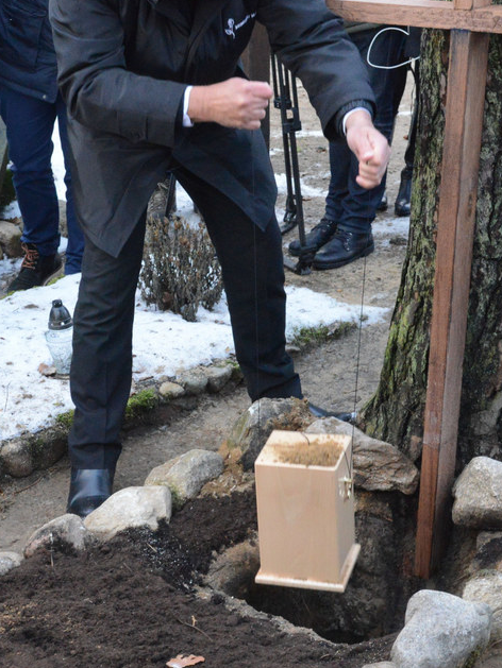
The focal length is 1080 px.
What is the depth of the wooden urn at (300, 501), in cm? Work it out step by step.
Endpoints: (306, 432), (307, 588)
Actual size: about 35.1 cm
Size in the image = sqrt((307 - 306)^2 + (588 - 432)^2) = 156 px
Depth = focal length * actual size / size in the image = 1080 * 35.1 / 156 = 243.0 cm
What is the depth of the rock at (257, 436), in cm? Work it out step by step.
Endpoints: (226, 462), (305, 401)
Actual size: about 31.4 cm
Size in the image = sqrt((305 - 226)^2 + (462 - 401)^2) = 100 px
Depth = focal length * actual size / size in the image = 1080 * 31.4 / 100 = 339.1 cm
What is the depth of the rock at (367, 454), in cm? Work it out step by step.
Endpoints: (304, 431), (417, 488)
Actual size: about 37.2 cm
Size in the image = sqrt((417 - 304)^2 + (488 - 431)^2) = 127 px
Depth = focal length * actual size / size in the image = 1080 * 37.2 / 127 = 316.3 cm
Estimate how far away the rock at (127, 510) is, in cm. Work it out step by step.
Endpoints: (83, 521), (171, 502)
Actual size: about 26.2 cm
Size in the image = sqrt((171 - 83)^2 + (521 - 502)^2) = 90 px
Depth = focal length * actual size / size in the image = 1080 * 26.2 / 90 = 314.4 cm
